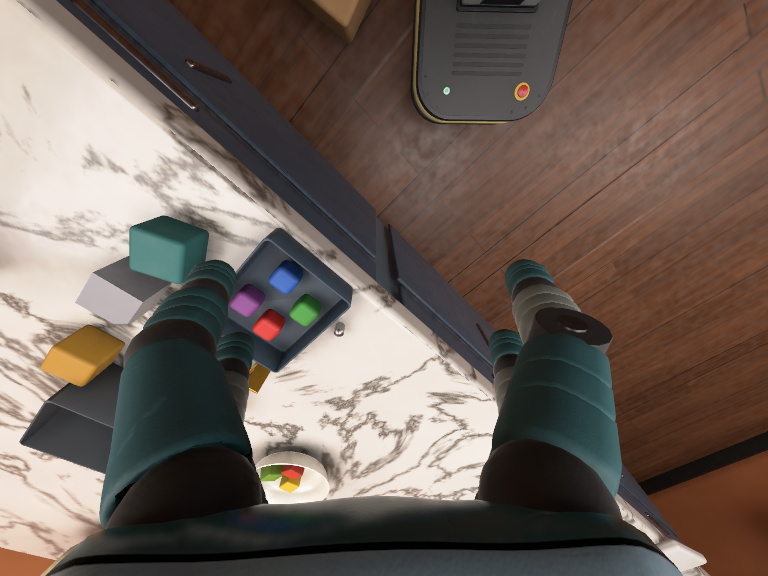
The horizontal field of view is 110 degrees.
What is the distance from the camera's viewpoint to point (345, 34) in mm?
903

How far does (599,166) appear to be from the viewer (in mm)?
1214

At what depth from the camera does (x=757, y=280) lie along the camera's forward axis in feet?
4.986

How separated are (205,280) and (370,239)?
2.195 feet

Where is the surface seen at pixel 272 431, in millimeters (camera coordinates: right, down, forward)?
(-235, 303, 573)

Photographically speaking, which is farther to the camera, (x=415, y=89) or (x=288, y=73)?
(x=288, y=73)

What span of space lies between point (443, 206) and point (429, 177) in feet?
0.487

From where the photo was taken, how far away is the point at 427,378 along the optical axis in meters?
0.513

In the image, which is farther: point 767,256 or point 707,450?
point 707,450

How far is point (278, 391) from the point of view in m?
0.518

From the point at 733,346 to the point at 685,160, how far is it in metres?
1.417

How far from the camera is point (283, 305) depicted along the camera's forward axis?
1.388 ft

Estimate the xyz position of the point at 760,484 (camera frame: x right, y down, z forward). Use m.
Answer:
(2.920, 1.524, 2.106)

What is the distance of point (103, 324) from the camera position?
0.435 m

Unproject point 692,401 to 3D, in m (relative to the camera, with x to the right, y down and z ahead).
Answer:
(2.268, 0.834, 1.997)

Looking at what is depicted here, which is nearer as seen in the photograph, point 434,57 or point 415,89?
point 434,57

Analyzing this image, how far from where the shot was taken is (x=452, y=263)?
1.417 meters

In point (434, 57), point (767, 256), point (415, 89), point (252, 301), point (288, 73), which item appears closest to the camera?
point (252, 301)

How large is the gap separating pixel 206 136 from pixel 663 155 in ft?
5.697

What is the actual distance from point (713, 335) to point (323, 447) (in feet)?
8.064

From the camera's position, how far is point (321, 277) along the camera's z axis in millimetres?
358

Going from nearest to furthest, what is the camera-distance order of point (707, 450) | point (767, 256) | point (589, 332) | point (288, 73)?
point (589, 332) → point (288, 73) → point (767, 256) → point (707, 450)

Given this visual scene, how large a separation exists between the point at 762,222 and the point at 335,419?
87.84 inches
